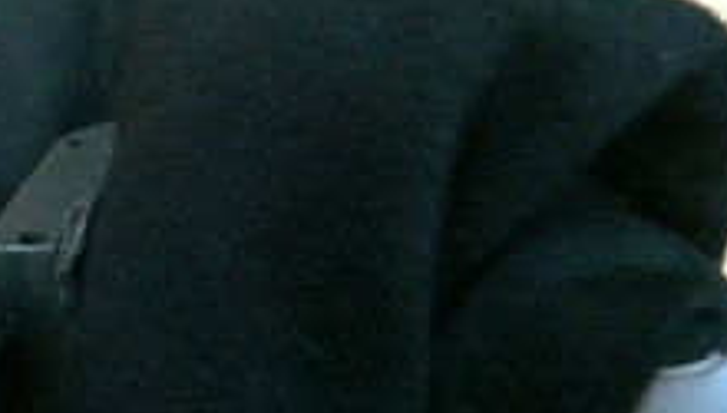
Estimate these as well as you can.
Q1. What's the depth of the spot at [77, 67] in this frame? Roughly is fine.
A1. 4 in

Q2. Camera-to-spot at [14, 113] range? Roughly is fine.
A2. 4 in

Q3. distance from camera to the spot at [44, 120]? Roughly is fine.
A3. 4 in

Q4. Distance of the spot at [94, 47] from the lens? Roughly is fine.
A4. 4 in

